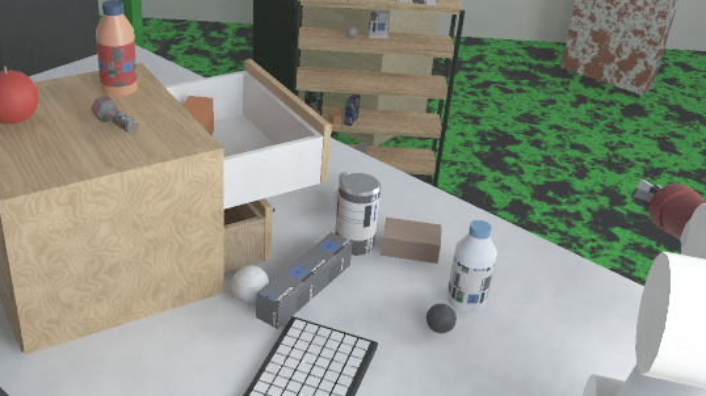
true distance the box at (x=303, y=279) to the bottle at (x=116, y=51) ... 0.432 m
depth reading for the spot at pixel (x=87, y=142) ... 1.104 m
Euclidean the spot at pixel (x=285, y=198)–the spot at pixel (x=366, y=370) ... 0.437 m
